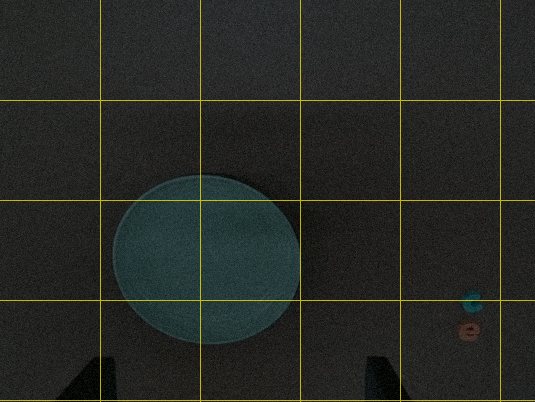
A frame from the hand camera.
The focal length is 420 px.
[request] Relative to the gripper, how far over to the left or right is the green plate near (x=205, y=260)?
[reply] left: 6.0 cm
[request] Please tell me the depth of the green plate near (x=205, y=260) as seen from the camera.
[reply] 46.8 cm
